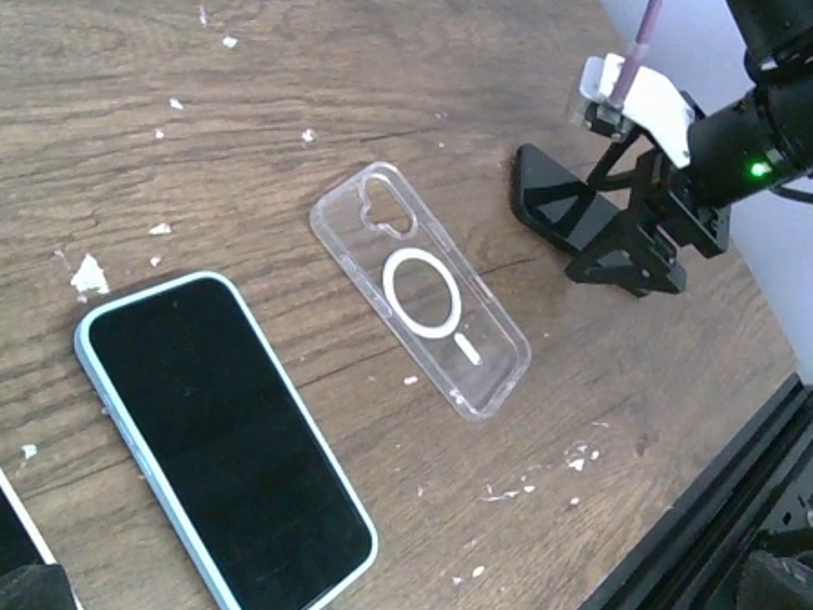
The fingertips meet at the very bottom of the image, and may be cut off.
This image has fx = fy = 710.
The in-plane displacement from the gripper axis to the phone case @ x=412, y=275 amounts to 6 millimeters to the right and 66 millimeters down.
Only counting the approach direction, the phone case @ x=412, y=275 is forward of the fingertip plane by 322 millimeters.
